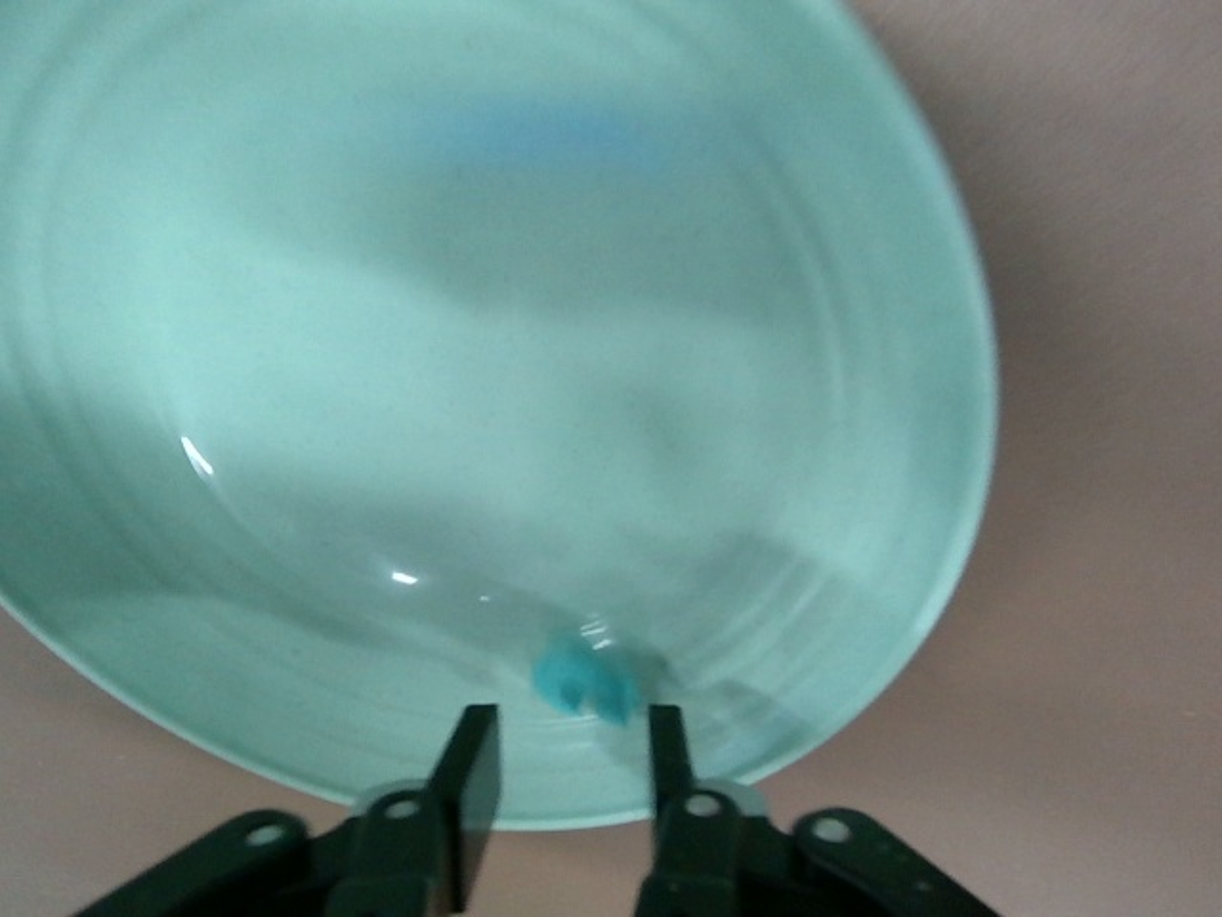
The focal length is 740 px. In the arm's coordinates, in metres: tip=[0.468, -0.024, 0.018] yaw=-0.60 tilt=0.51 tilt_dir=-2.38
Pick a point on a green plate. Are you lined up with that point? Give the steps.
Green plate: at (478, 344)
Where the gripper would land: (577, 707)
Gap right in the image ≈ -0.017 m
Gap up in the image ≈ 0.084 m
Image right, in the arm's axes = (cos(yaw), sin(yaw)) = (cos(-0.60), sin(-0.60)) = (0.825, -0.565)
Image up, in the arm's axes = (-sin(yaw), cos(yaw)) = (0.565, 0.825)
Move = gap right × image right + gap up × image up = -0.017 × (0.825, -0.565) + 0.084 × (0.565, 0.825) = (0.033, 0.079) m
Target = tip + move = (0.468, -0.024) + (0.033, 0.079) = (0.501, 0.055) m
Distance to move = √(0.033² + 0.079²) = 0.086 m
Lined up (within 0.02 m)? 0.086 ≥ 0.02, so no
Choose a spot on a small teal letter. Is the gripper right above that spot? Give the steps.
Small teal letter: at (583, 679)
Where the gripper would land: (577, 707)
Gap right in the image ≈ 0.002 m
Gap up in the image ≈ 0.008 m
Image right, in the arm's axes = (cos(yaw), sin(yaw)) = (cos(-0.60), sin(-0.60)) = (0.825, -0.565)
Image up, in the arm's axes = (-sin(yaw), cos(yaw)) = (0.565, 0.825)
Move = gap right × image right + gap up × image up = 0.002 × (0.825, -0.565) + 0.008 × (0.565, 0.825) = (0.006, 0.005) m
Target = tip + move = (0.468, -0.024) + (0.006, 0.005) = (0.474, -0.019) m
Distance to move = √(0.006² + 0.005²) = 0.008 m
Lined up (within 0.02 m)? 0.008 < 0.02, so yes
